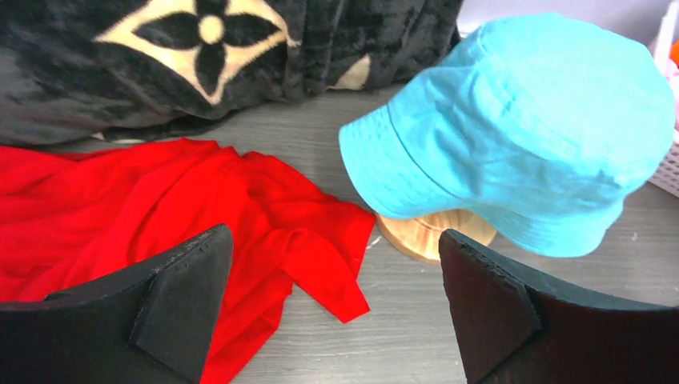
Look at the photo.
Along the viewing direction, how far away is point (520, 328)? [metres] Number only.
0.082
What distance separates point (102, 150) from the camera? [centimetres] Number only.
34.5
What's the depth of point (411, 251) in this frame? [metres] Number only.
0.365
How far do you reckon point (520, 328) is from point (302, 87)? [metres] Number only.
0.330
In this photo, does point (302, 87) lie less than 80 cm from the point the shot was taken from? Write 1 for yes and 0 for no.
1
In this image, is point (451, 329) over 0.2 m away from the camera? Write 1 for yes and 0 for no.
1
